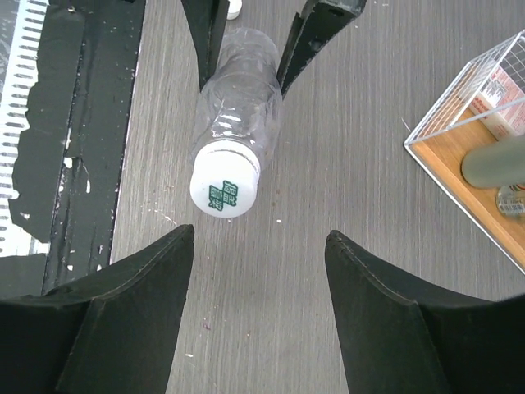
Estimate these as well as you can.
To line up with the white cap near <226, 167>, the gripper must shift left.
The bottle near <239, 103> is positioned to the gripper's left.
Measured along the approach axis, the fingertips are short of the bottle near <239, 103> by 0.08 meters.
